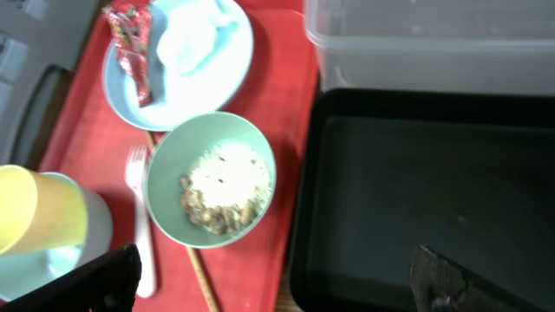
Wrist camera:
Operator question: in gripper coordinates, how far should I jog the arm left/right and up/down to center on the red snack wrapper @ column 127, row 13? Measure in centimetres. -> It's 18.2 centimetres to the left and 8.8 centimetres up in the gripper's frame.
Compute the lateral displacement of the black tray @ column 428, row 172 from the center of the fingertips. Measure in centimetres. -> Probably 13.5 centimetres to the right.
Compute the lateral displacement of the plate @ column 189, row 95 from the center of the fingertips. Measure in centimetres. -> Probably 9.8 centimetres to the left.
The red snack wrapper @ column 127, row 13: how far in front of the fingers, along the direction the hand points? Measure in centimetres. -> 30.9 centimetres in the pointing direction.
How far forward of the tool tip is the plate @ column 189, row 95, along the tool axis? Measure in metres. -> Roughly 0.244 metres.
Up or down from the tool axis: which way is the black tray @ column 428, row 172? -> In the end effector's frame, pointing straight at the black tray @ column 428, row 172 requires the gripper to move down.
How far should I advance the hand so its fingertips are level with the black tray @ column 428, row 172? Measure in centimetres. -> It's 14.8 centimetres.
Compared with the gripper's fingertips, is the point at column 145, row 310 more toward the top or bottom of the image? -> The point at column 145, row 310 is nearer the bottom of the image than the gripper's fingertips.
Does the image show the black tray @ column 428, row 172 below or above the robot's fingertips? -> The black tray @ column 428, row 172 appears above the robot's fingertips in the image.
